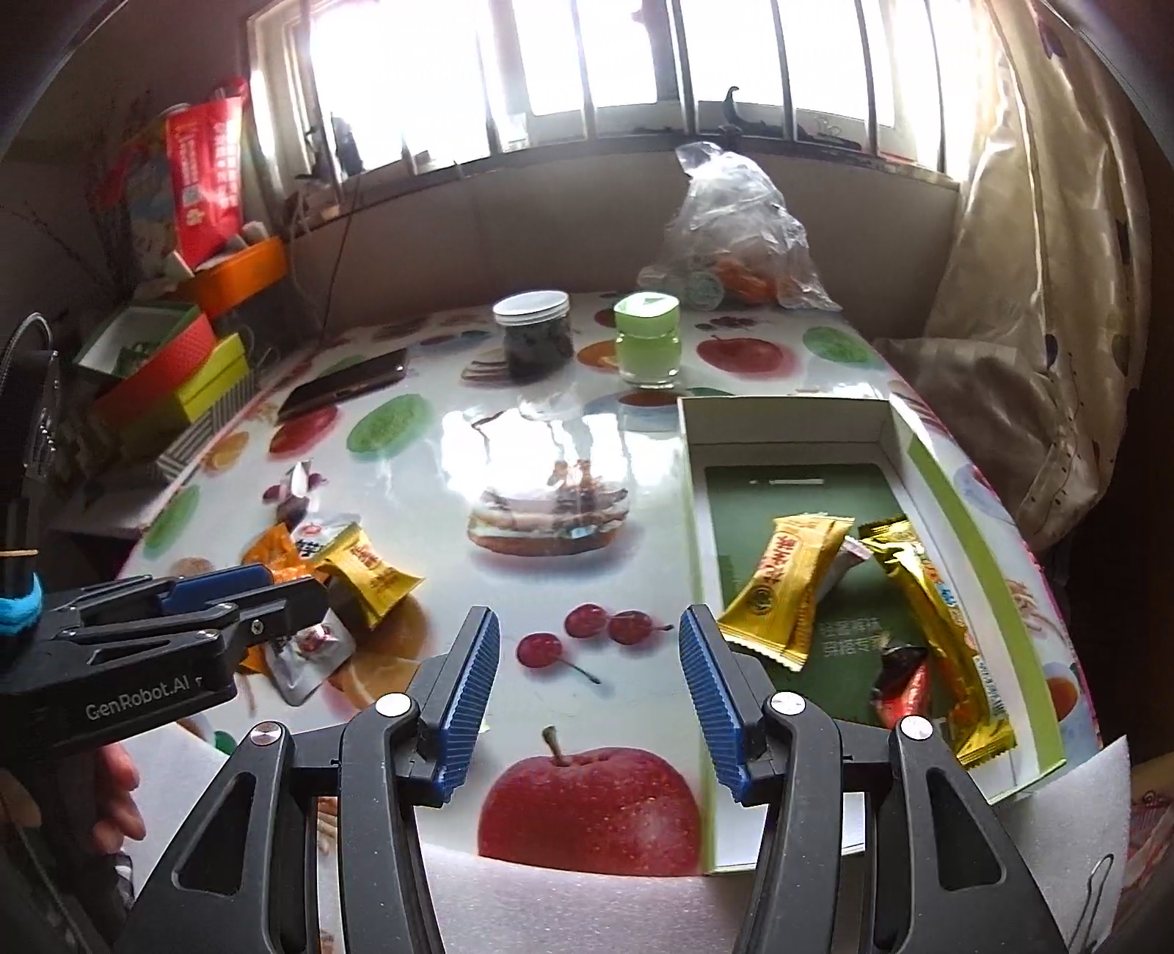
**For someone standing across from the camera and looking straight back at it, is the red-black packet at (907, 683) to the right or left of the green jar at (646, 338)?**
Left

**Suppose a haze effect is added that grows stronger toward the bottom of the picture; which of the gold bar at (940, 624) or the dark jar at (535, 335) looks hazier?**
The gold bar

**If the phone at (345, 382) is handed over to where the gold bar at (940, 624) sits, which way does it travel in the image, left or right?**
Right

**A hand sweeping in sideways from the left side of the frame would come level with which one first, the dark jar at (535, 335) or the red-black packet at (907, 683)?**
The dark jar

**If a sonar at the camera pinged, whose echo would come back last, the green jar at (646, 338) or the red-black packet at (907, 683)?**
The green jar

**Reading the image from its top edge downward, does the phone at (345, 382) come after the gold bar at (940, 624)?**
No

